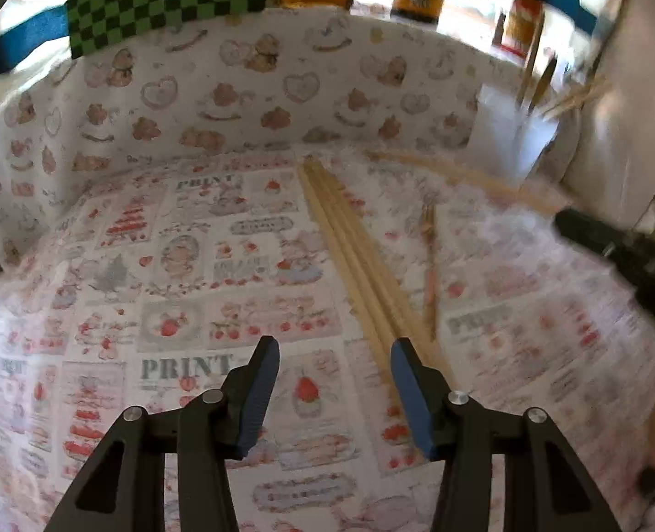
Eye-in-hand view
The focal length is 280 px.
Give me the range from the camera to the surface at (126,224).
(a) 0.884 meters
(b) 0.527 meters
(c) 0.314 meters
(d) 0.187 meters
d
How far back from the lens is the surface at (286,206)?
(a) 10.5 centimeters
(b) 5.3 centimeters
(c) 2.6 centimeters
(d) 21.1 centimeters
d
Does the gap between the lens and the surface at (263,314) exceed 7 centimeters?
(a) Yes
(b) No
a
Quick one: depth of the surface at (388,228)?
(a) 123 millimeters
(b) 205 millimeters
b
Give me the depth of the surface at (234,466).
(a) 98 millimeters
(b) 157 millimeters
a
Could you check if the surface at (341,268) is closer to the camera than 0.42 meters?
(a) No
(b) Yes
b
